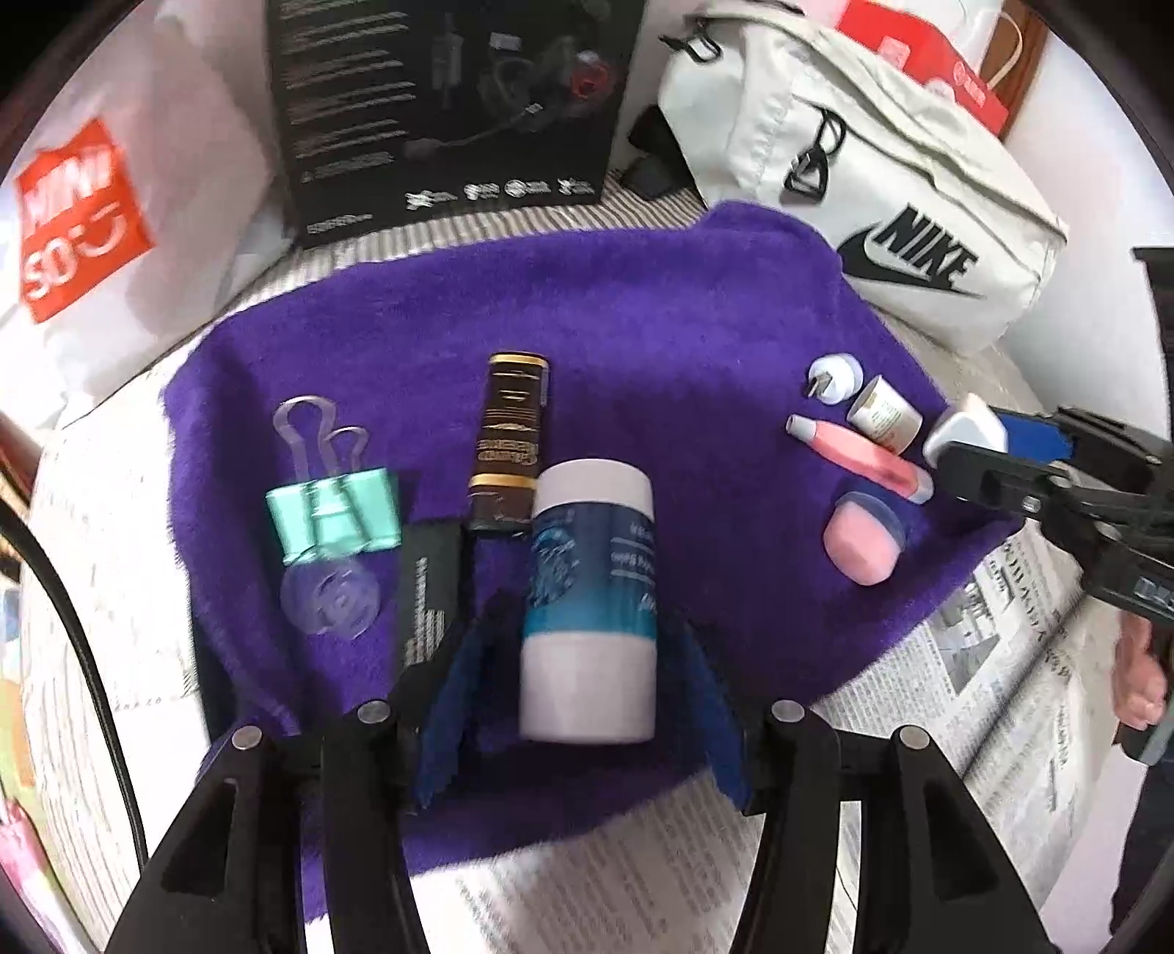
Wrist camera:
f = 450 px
> Approaching the pink tube @ (859, 456) to sweep it over to the brown tube @ (511, 441): come at it from the right or left, in camera terms?
right
> Which way in the image should the round white plug be dragged so it ends up nearer the brown tube @ (511, 441), right or left?
left
> From the viewpoint of someone looking out from the camera, is the round white plug on their left or right?
right
